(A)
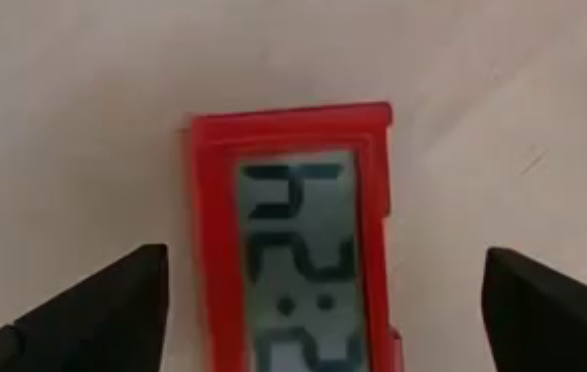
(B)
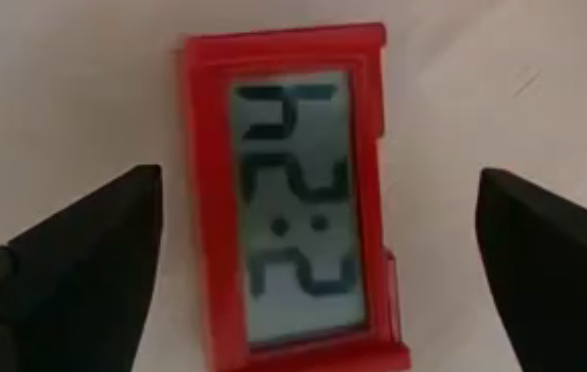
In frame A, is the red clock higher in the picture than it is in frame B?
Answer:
no
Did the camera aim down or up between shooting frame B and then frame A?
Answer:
up
